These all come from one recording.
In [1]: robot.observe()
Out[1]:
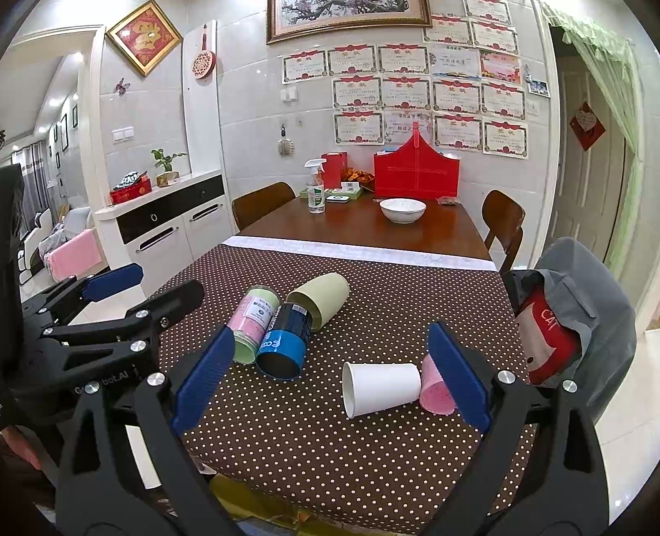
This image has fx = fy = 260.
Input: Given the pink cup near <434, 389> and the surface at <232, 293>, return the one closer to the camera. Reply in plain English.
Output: Should be the pink cup near <434, 389>.
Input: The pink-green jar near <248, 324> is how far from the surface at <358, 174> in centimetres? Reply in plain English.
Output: About 109 cm, straight-line.
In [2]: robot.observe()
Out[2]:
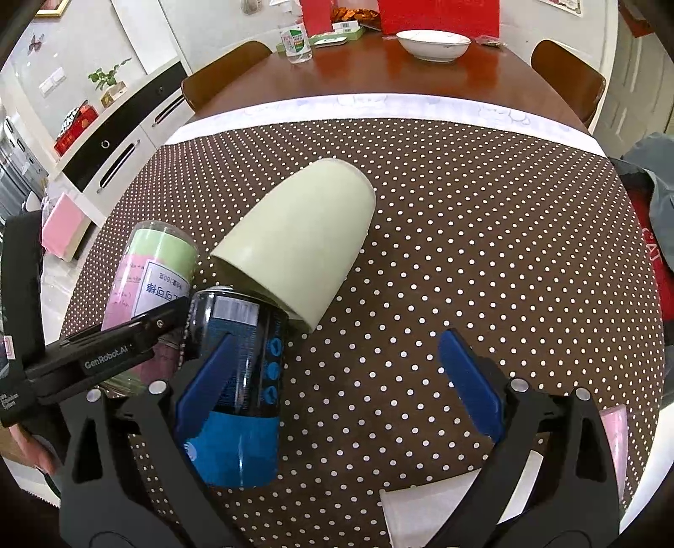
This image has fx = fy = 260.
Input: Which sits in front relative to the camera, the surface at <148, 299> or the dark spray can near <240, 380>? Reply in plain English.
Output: It's the dark spray can near <240, 380>.
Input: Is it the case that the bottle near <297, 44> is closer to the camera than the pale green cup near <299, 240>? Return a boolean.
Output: false
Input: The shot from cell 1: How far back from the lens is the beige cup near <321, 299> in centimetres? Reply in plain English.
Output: It's 41 cm away.
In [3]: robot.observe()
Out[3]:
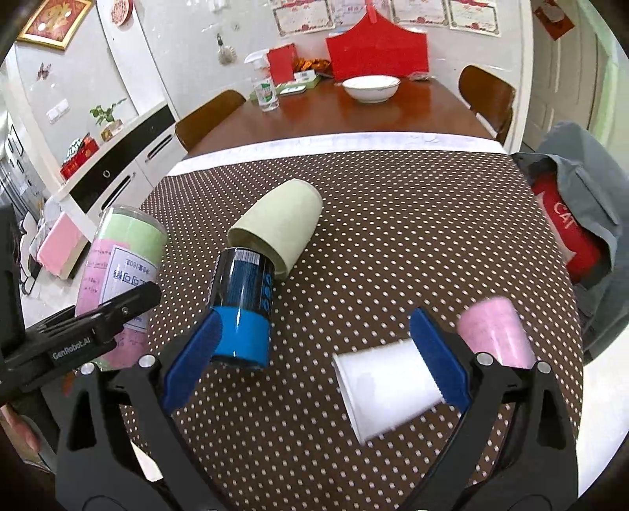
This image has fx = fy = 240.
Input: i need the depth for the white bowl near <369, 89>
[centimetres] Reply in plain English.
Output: Depth: 53 cm.
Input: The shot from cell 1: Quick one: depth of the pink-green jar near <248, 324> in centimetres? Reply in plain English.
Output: The depth is 37 cm.
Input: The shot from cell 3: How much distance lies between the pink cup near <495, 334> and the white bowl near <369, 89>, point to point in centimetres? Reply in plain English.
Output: Straight line: 61 cm.
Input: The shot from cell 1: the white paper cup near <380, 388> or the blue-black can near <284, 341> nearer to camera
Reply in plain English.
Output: The white paper cup.
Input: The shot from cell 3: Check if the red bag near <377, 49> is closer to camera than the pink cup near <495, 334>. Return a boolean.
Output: false
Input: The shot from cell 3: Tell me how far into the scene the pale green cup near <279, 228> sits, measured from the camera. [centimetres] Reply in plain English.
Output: I'd estimate 23 cm.
